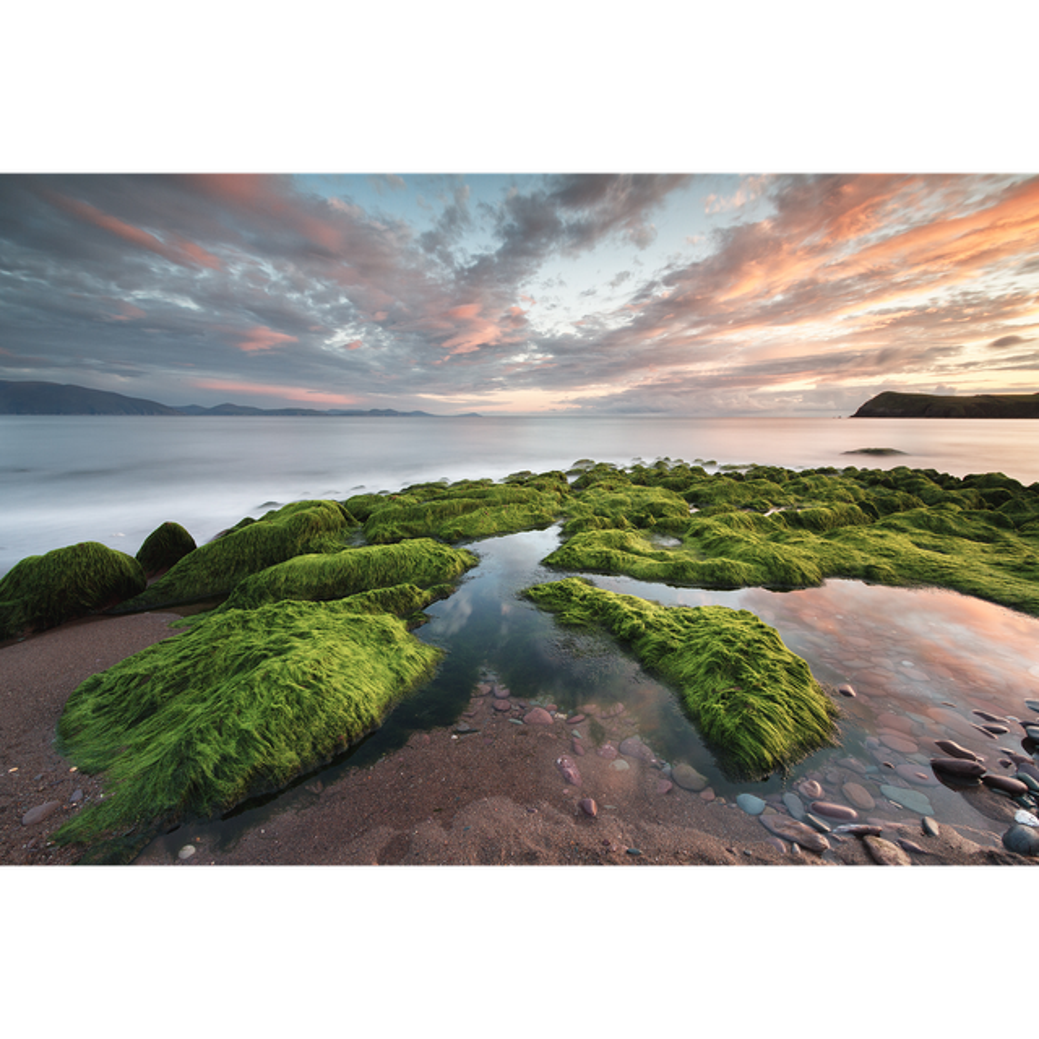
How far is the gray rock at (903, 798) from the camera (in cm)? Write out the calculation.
Endpoints: (880, 787), (933, 808)
True size: about 33.7 cm
Size in pixels = sqrt((933 - 880)^2 + (808 - 787)^2) = 57 px
Focal length: about 400 px
Depth = focal length * true size / size in pixels = 400 * 33.7 / 57 = 236.5 cm
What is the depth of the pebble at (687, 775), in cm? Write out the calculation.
Endpoints: (673, 766), (703, 789)
True size: about 24.1 cm
Size in pixels = sqrt((703 - 673)^2 + (789 - 766)^2) = 38 px
Depth = focal length * true size / size in pixels = 400 * 24.1 / 38 = 253.7 cm
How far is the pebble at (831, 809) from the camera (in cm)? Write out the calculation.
Endpoints: (810, 806), (857, 814)
True size: about 27.0 cm
Size in pixels = sqrt((857 - 810)^2 + (814 - 806)^2) = 48 px
Depth = focal length * true size / size in pixels = 400 * 27.0 / 48 = 225.0 cm
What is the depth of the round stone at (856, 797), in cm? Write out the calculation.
Endpoints: (844, 782), (871, 809)
True size: about 22.5 cm
Size in pixels = sqrt((871 - 844)^2 + (809 - 782)^2) = 38 px
Depth = focal length * true size / size in pixels = 400 * 22.5 / 38 = 236.8 cm
